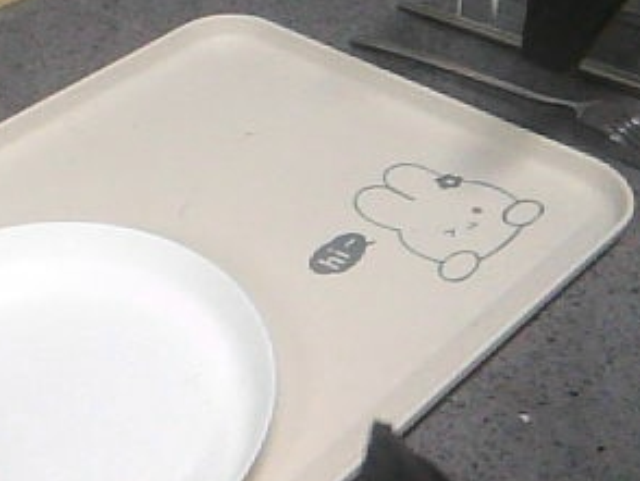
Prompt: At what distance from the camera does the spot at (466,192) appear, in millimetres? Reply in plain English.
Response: Estimated at 492 mm.

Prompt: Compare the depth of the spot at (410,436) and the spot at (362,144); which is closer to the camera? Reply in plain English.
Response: The spot at (410,436) is in front.

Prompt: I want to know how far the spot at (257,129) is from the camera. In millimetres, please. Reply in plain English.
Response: The spot at (257,129) sits about 533 mm away.

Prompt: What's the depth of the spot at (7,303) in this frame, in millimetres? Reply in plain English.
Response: Maybe 429 mm.

